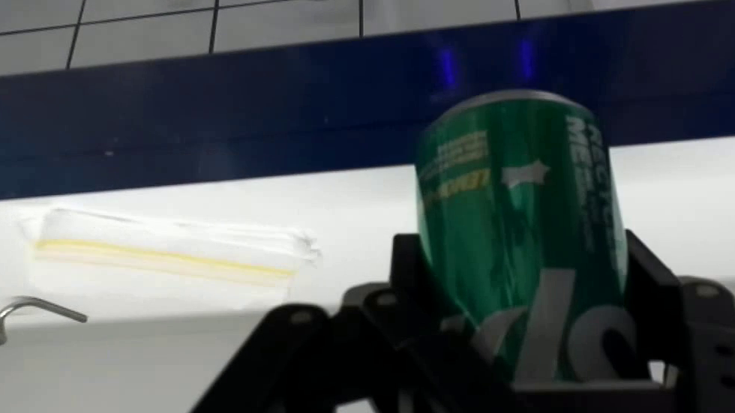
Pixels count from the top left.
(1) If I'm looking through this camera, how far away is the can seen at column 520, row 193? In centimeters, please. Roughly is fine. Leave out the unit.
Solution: 13
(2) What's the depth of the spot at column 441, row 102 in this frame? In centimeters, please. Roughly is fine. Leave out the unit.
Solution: 25
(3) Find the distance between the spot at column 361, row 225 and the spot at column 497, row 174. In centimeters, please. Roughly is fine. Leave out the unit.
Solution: 18
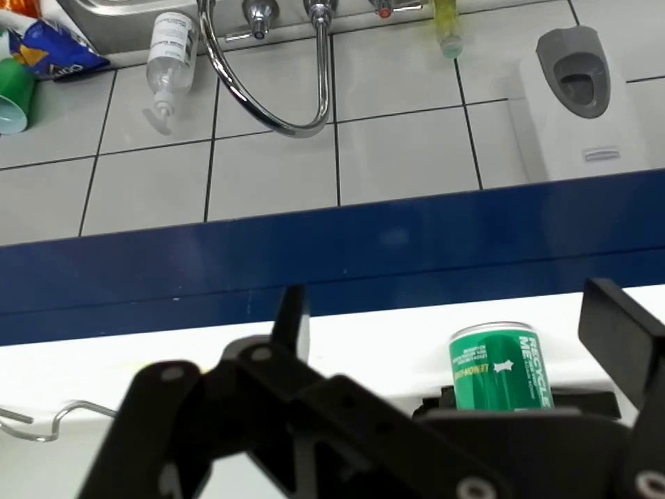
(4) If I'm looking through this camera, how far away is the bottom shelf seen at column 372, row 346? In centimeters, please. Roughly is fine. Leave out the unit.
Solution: 35
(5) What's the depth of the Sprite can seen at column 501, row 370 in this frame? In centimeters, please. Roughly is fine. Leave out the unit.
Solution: 29
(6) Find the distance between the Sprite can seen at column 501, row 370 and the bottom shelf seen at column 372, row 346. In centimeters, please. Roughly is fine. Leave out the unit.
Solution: 9
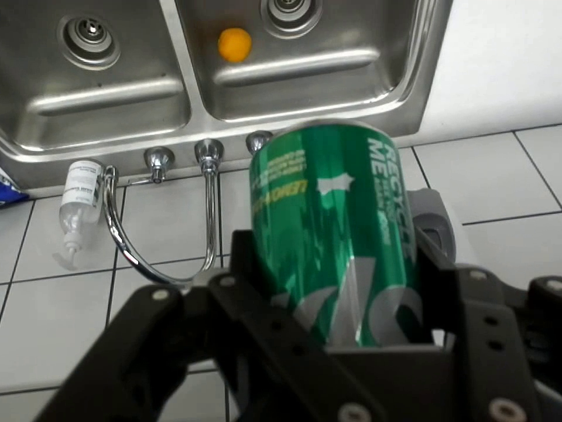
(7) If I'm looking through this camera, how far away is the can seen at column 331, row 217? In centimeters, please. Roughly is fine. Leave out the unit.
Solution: 13
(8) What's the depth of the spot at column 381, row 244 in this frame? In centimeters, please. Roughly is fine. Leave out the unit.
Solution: 13
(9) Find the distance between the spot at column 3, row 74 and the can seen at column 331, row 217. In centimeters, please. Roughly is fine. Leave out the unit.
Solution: 87
